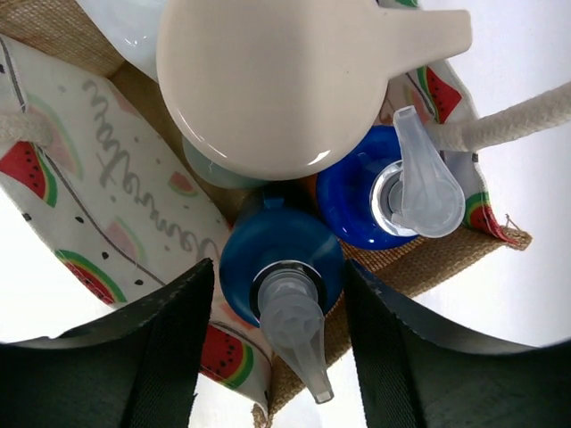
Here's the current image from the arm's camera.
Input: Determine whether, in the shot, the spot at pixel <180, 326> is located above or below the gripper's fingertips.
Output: below
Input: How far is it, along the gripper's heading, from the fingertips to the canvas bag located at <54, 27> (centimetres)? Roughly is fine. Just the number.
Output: 8
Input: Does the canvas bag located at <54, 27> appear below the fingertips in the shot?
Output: no
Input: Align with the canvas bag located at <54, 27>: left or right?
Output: left
